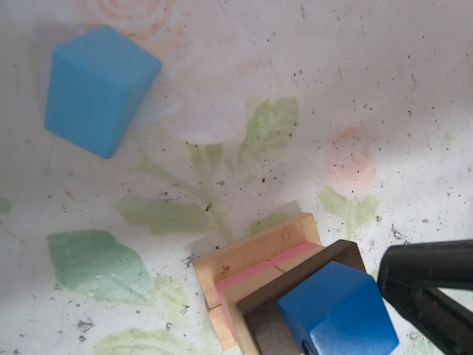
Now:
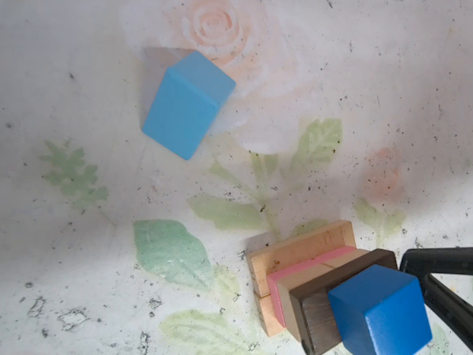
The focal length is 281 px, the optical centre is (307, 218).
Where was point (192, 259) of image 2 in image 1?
[126, 271]
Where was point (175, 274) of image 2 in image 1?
[107, 291]
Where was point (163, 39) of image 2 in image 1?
[61, 13]
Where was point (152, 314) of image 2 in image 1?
[82, 338]
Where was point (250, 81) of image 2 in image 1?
[180, 60]
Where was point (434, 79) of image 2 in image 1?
[404, 44]
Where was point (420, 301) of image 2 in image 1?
moved
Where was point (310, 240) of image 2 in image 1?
[265, 239]
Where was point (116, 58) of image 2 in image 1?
[1, 40]
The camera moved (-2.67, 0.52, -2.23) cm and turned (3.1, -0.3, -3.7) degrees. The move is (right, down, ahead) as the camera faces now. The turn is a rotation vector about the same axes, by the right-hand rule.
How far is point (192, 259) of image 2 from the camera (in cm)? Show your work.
Same point in image 1: (126, 271)
Lens distortion: small
Corrected for the turn = (126, 271) rotated by (-3.1, 0.3, 3.7) degrees = (123, 275)
Disparity in x = 123 - 192 = -69 px
Pixels from centre = 123 - 307 = -184 px
Depth = (focal length × move right - pixels from centre × move ahead) / disparity = (281 × (-2.67) - (-184) × (-2.23)) / (-69) = (-750.27 - 410.32) / (-69) = -1160.59 / (-69) = 16.8 cm
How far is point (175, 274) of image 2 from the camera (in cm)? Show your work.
Same point in image 1: (107, 291)
Lens distortion: small
Corrected for the turn = (107, 291) rotated by (-3.1, 0.3, 3.7) degrees = (102, 294)
Disparity in x = 102 - 175 = -73 px
Pixels from centre = 102 - 307 = -205 px
Depth = (focal length × move right - pixels from centre × move ahead) / disparity = (281 × (-2.67) - (-205) × (-2.23)) / (-73) = (-750.27 - 457.15) / (-73) = -1207.42 / (-73) = 16.5 cm
